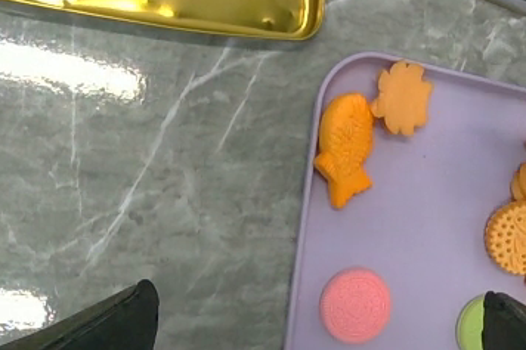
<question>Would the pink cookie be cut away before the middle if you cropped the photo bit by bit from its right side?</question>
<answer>yes</answer>
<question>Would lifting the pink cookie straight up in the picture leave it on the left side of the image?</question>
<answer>no</answer>
